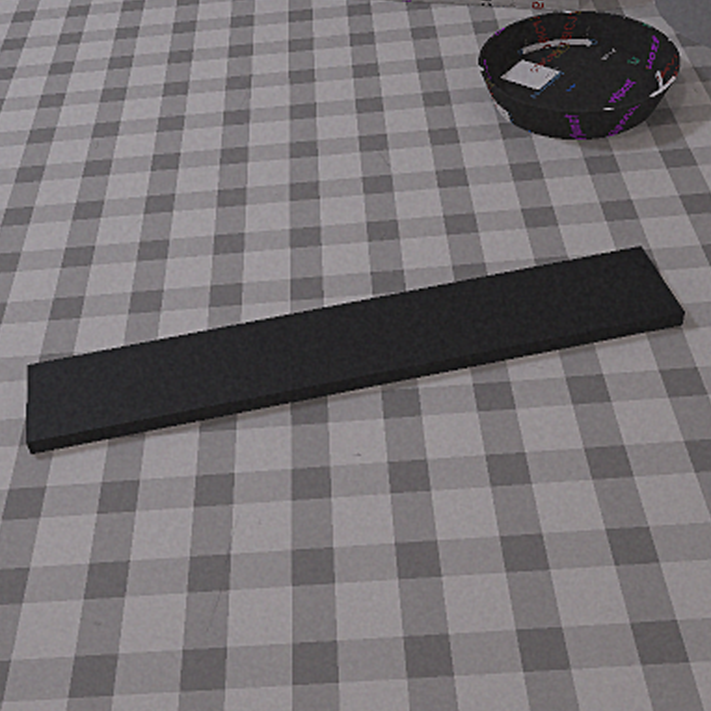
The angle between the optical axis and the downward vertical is 45°.
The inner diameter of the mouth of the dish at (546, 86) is 3 in.
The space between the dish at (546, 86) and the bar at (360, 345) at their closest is 2 in.
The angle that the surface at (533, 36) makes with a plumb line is 21°.
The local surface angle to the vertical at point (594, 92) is 90°.
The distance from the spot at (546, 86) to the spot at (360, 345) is 6 in.
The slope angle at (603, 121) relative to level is 69°.
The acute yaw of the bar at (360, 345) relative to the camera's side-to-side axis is 12°.
